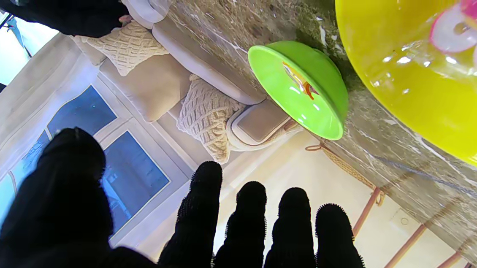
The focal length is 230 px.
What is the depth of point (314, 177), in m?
0.543
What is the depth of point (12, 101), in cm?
80.0
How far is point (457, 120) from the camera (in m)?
0.121
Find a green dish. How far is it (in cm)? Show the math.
Location: (300, 59)
Edges: (267, 45), (344, 121)
Size in pixels = sqrt((344 - 267)^2 + (121 - 45)^2) = 108 px
True size: about 10.6 cm
Distance = focal length * true size / size in pixels = 230 * 10.6 / 108 = 22.6 cm
